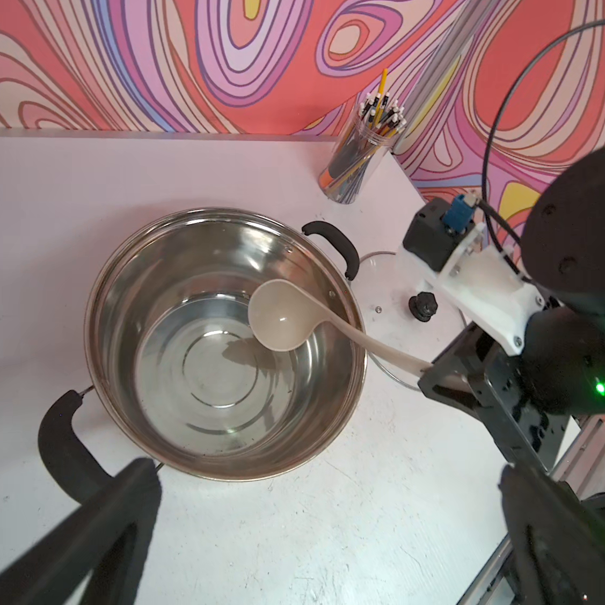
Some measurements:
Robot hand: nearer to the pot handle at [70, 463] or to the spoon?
The pot handle is nearest.
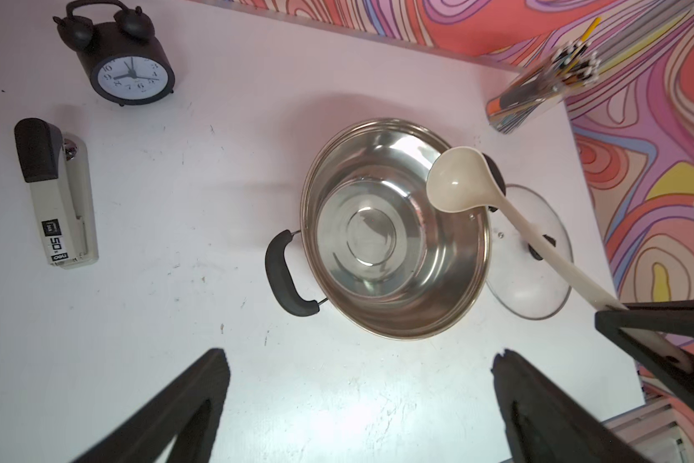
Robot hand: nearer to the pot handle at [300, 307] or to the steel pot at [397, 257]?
The pot handle is nearest.
